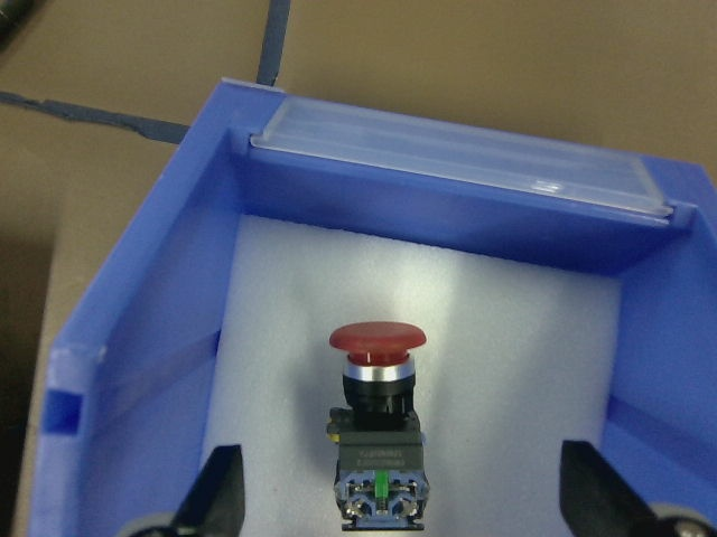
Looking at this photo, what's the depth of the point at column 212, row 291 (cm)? 20.6
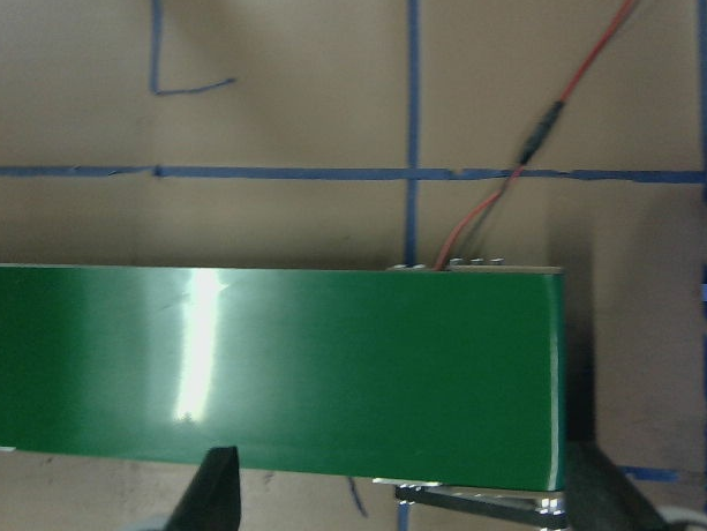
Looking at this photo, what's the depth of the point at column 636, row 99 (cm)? 43.6
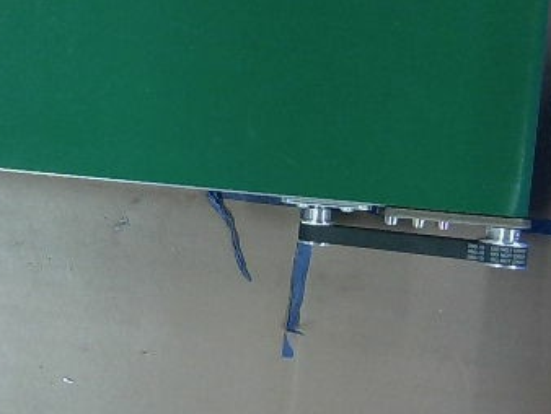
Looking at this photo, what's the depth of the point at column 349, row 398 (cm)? 49.4
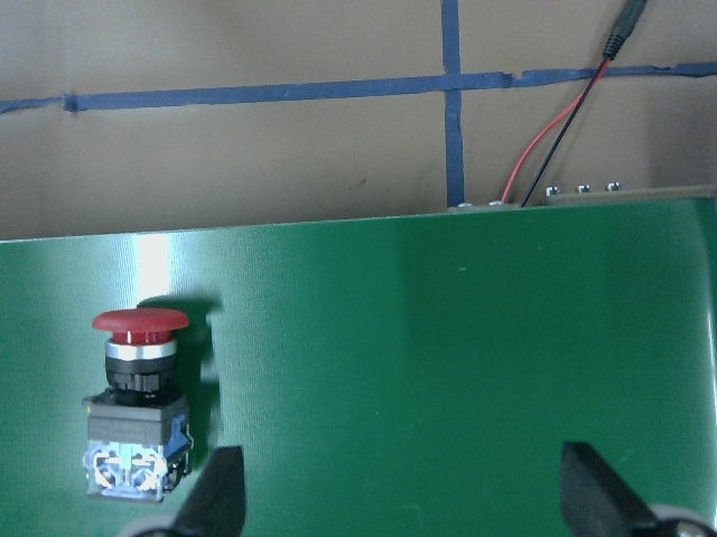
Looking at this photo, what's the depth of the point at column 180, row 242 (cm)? 24.6
